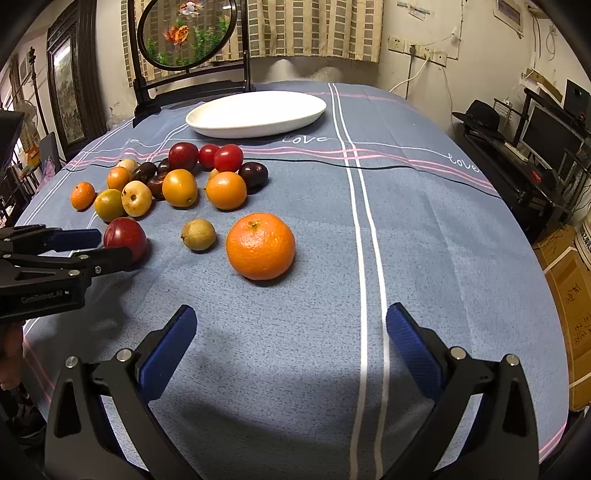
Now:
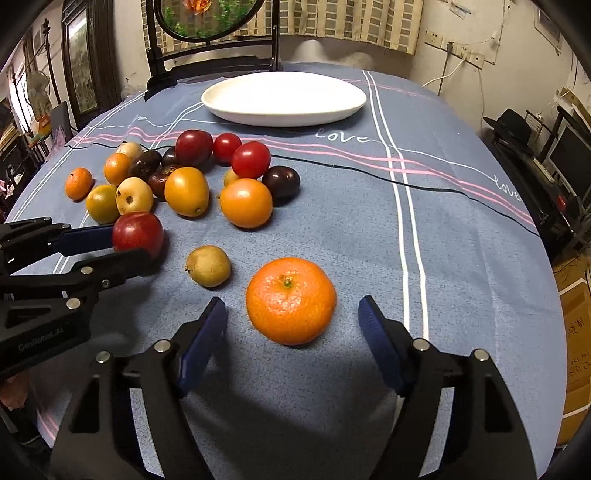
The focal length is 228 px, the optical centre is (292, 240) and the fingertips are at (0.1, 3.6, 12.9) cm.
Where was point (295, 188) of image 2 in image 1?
[264, 178]
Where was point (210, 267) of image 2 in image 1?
[200, 230]
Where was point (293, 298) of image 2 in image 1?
[258, 233]
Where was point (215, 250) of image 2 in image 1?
[203, 220]
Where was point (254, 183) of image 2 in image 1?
[231, 174]
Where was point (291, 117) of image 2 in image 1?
[261, 128]
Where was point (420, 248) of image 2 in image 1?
[371, 210]
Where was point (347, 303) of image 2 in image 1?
[308, 251]
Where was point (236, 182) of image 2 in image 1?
[217, 175]
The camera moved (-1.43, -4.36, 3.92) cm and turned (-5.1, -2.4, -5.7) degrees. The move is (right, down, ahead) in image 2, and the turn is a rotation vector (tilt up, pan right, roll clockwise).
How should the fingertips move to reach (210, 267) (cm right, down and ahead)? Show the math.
Same point in image 1: (200, 230)
Lens distortion: small
Without the rotation = (200, 230) rotated by (5.1, 2.4, 5.7) degrees = (213, 201)
Shift in y = 201 - 267 = -66 px
Pixels from centre = 201 - 240 = -39 px
Depth = (focal length × move down - pixels from centre × move ahead) / shift = (228 × (-4.36) - (-39) × 3.92) / (-66) = (-994.08 - (-152.88)) / (-66) = -841.2 / (-66) = 12.7 cm
Right of the camera ≈ -4.8 cm
Down from the camera ≈ 1.5 cm
Offset = (right, down, depth) - fingertips = (-4.8, 1.5, 12.7) - (0.1, 3.6, 12.9) = (-4.9, -2.1, -0.2) cm
Would the fingertips close on that exact spot? no
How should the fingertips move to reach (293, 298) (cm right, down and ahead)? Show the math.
Same point in image 1: (258, 233)
Lens distortion: small
Without the rotation = (258, 233) rotated by (5.1, 2.4, 5.7) degrees = (269, 210)
Shift in y = 210 - 298 = -88 px
Pixels from centre = 210 - 240 = -30 px
Depth = (focal length × move down - pixels from centre × move ahead) / shift = (228 × (-4.36) - (-30) × 3.92) / (-88) = (-994.08 - (-117.6)) / (-88) = -876.48 / (-88) = 10.0 cm
Right of the camera = (x - centre x) × depth / focal length = (293 - 292) × 10.0 / 228 = 0.0 cm
Down from the camera = (y - centre y) × depth / focal length = (298 - 240) × 10.0 / 228 = 2.5 cm
Offset = (right, down, depth) - fingertips = (0.0, 2.5, 10.0) - (0.1, 3.6, 12.9) = (-0.1, -1.1, -2.9) cm
Would the fingertips close on that exact spot? no
